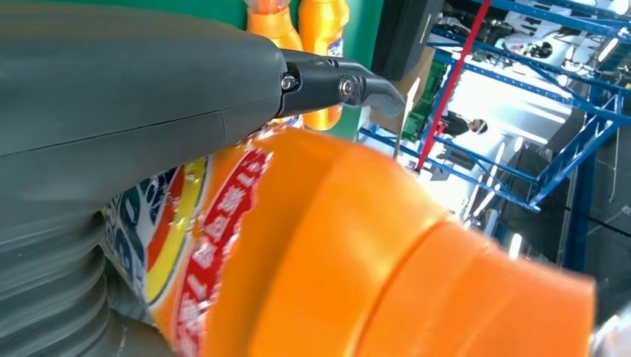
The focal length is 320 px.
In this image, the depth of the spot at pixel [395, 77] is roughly 76.8 cm.
